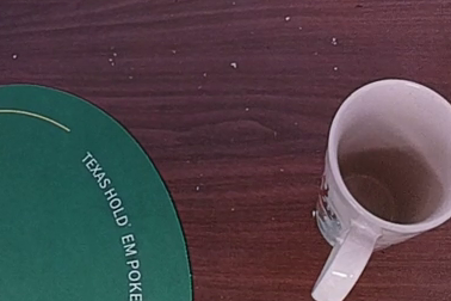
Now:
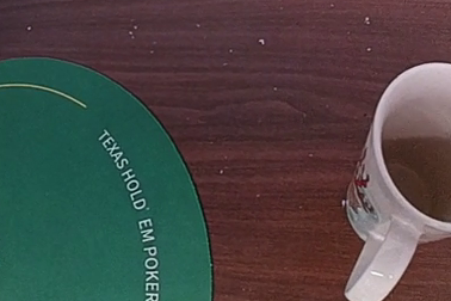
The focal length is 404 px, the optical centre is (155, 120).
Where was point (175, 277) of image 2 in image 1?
[158, 288]
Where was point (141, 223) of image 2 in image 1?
[124, 239]
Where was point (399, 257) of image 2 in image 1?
[357, 258]
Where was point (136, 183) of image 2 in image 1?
[118, 201]
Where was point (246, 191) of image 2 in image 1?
[221, 206]
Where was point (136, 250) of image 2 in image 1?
[120, 263]
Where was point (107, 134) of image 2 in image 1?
[90, 156]
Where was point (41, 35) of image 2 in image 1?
[26, 63]
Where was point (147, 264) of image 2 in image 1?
[130, 276]
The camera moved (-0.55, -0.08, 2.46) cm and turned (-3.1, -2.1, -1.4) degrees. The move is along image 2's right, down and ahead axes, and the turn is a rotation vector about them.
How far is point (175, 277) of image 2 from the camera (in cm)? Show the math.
Same point in image 1: (158, 288)
Lens distortion: too large to triangulate
Depth ~ 30.8 cm
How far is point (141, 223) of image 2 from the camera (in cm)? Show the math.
Same point in image 1: (124, 239)
Lens distortion: small
With the camera's turn undone = (124, 239) rotated by (3.1, 2.1, 1.4) degrees = (137, 215)
Shift in y = 215 - 223 = -8 px, too small to triangulate
Depth ~ 33.5 cm
